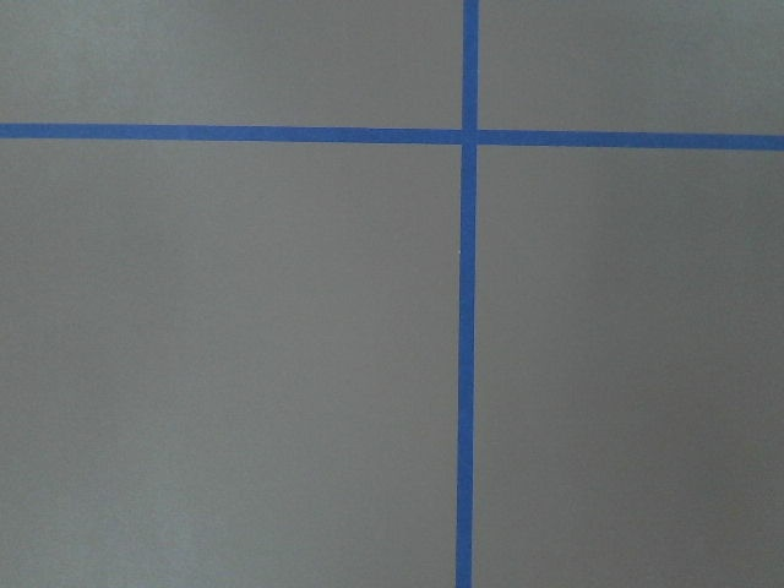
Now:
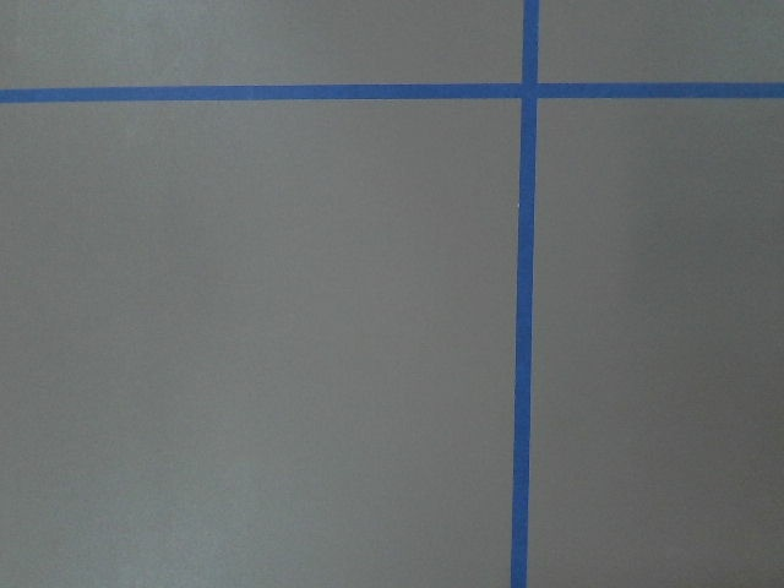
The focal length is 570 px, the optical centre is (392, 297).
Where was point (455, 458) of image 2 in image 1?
[396, 506]
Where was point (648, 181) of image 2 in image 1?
[584, 229]
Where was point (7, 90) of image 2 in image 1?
out of view
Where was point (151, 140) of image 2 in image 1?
[77, 179]
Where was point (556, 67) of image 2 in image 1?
[496, 116]
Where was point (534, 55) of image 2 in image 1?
[474, 102]
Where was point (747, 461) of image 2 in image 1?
[679, 502]
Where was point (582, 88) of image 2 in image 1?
[521, 136]
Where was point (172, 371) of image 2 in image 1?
[101, 422]
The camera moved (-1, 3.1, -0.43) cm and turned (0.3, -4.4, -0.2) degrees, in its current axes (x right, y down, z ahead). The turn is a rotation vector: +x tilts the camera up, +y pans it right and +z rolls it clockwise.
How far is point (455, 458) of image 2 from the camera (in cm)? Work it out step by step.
Same point in image 1: (396, 506)
Lens distortion: small
With the camera's turn undone = (396, 506) rotated by (-0.3, 4.4, 0.2) degrees = (439, 510)
Disparity in y = 510 − 458 = 52 px
Pixels from centre = 510 − 297 = 213 px
Depth = (focal length × move down − pixels from centre × move ahead) ÷ disparity = (570 × 3.1 − 213 × (-0.43)) ÷ 52 = (1767 − (-91.59)) ÷ 52 = 1858.59 ÷ 52 = 35.7 cm
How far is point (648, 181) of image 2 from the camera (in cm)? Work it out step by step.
Same point in image 1: (584, 229)
Lens distortion: small
With the camera's turn undone = (584, 229) rotated by (-0.3, 4.4, 0.2) degrees = (634, 231)
Disparity in y = 231 − 181 = 50 px
Pixels from centre = 231 − 297 = -66 px
Depth = (focal length × move down − pixels from centre × move ahead) ÷ disparity = (570 × 3.1 − (-66) × (-0.43)) ÷ 50 = (1767 − 28.38) ÷ 50 = 1738.62 ÷ 50 = 34.8 cm
